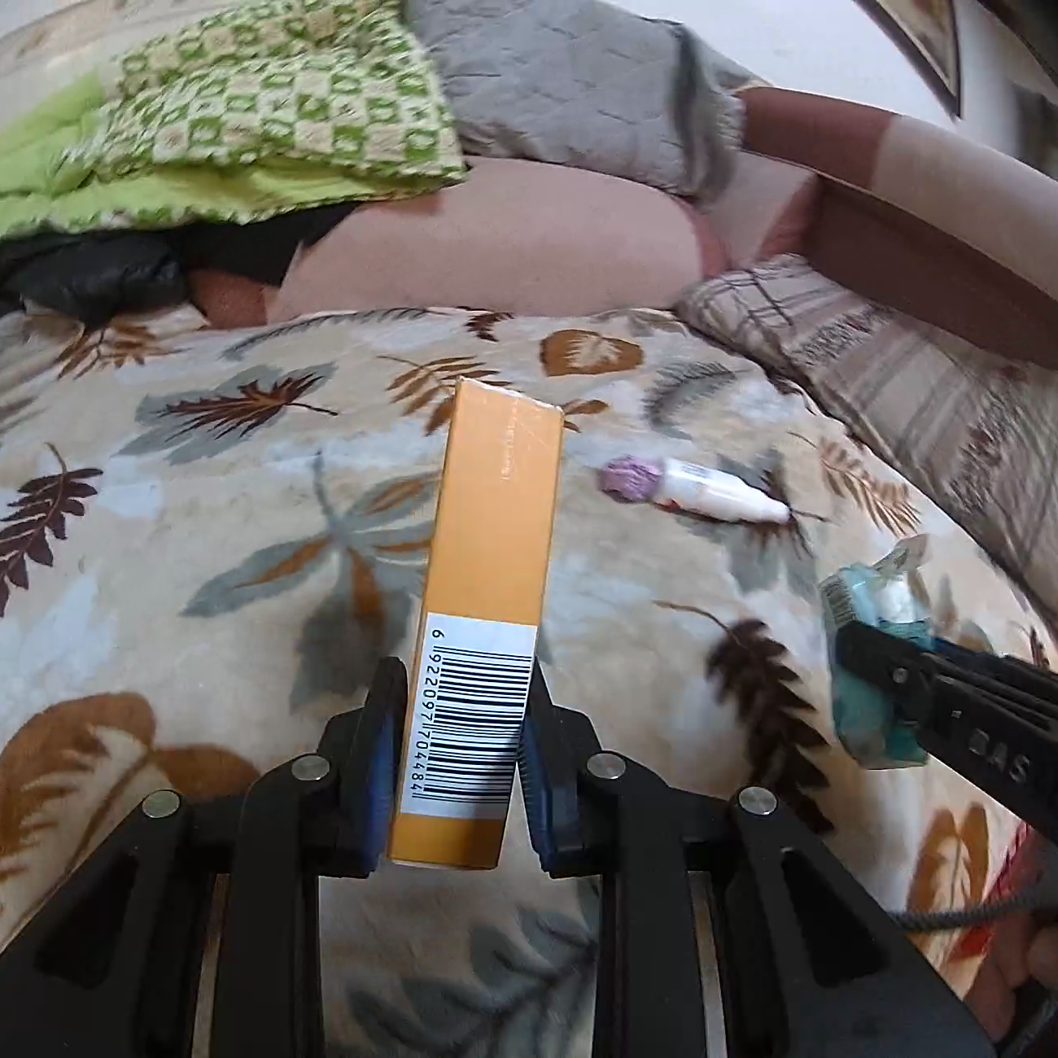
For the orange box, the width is 23 mm.
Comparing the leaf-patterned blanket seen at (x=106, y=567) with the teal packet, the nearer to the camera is the teal packet.
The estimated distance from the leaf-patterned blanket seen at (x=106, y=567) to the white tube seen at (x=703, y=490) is 331 mm.
